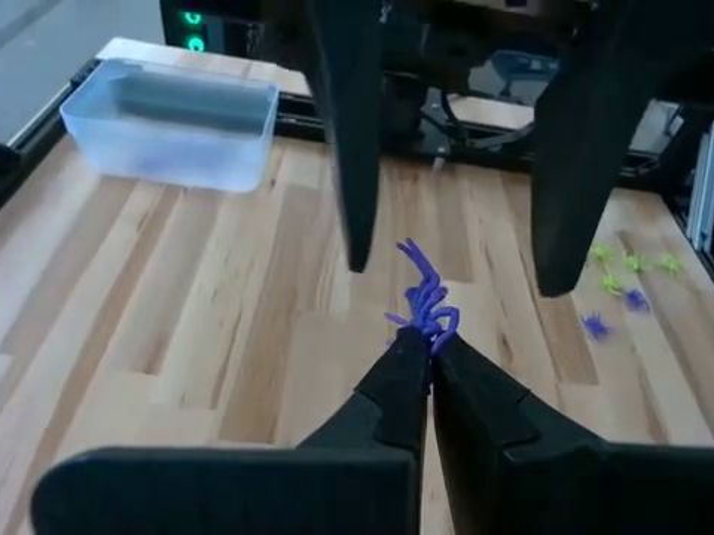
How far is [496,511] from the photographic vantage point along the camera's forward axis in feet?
0.205

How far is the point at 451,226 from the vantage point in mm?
517

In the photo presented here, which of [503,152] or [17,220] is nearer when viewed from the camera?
[17,220]

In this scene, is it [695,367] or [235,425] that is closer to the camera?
[235,425]

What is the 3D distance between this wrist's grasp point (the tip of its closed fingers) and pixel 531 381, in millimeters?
322

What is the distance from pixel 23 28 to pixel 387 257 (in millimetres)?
2902

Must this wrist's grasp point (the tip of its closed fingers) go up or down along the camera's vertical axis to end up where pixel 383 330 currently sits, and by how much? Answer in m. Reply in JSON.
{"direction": "down", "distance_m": 0.034}

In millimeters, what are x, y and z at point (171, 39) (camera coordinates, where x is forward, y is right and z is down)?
(2000, -749, -927)

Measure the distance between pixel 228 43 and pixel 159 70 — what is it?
4.620 feet

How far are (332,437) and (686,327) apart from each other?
0.519 meters

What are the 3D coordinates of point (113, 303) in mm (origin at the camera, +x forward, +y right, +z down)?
(398, -195, 29)

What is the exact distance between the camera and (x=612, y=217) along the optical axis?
22.37 inches

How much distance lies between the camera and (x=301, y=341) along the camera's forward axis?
39.4cm

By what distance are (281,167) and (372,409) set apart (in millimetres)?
507

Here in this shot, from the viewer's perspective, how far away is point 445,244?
497mm

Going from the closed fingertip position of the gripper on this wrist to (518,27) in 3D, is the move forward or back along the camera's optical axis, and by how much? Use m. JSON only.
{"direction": "forward", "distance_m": 0.038}

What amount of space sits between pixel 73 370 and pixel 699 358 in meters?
0.531

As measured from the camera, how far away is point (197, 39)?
6.328 ft

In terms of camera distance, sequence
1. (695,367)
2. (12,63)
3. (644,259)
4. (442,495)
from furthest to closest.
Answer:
1. (12,63)
2. (644,259)
3. (695,367)
4. (442,495)

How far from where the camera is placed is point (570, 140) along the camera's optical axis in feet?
0.374

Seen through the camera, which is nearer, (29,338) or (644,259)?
(29,338)

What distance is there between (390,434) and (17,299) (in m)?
0.423

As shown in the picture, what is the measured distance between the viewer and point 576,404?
0.383 meters

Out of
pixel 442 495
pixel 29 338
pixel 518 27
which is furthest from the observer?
pixel 29 338

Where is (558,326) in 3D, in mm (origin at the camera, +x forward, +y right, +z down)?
(440, 189, 55)

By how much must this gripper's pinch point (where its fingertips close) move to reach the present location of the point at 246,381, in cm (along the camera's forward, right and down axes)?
(25.6, -9.9, 6.5)

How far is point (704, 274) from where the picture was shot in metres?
0.518
